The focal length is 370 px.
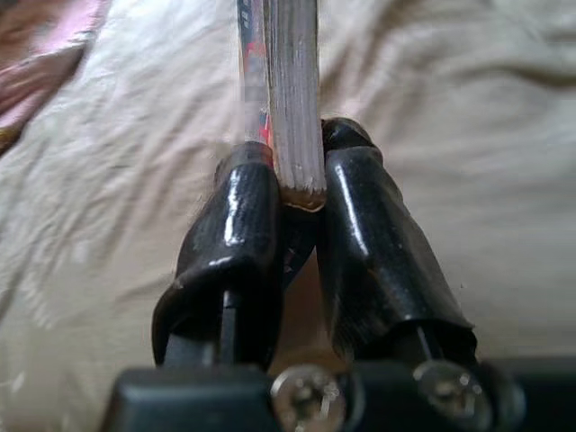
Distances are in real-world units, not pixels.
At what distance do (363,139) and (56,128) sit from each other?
766 mm

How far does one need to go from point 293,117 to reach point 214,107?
35.8cm

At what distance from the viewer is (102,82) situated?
0.66m

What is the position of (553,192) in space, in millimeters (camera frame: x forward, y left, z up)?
(178, -135, 11)

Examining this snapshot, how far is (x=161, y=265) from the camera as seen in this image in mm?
335

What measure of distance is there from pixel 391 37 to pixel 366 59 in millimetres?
26

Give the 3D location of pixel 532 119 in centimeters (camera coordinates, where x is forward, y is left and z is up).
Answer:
(20.3, -14.3, 5.4)

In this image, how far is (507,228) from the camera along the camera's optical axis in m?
0.18

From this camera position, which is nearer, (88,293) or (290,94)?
(290,94)

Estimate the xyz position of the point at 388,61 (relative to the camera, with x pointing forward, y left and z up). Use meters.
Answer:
(0.286, -0.084, 0.122)

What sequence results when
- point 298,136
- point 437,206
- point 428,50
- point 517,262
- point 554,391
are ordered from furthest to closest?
point 428,50 → point 437,206 → point 517,262 → point 298,136 → point 554,391

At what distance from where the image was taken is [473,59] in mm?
244

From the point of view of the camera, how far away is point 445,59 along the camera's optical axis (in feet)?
0.84

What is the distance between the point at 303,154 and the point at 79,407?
0.36m

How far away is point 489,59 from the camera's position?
9.31 inches

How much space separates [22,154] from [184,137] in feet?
1.67

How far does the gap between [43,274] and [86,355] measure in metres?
0.17

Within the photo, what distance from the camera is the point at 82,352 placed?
345 mm

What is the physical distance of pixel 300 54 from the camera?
73 mm

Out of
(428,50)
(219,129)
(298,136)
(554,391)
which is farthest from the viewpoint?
(219,129)

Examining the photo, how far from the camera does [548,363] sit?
0.06 meters

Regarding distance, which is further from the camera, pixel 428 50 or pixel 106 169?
pixel 106 169

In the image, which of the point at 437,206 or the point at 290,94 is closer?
the point at 290,94
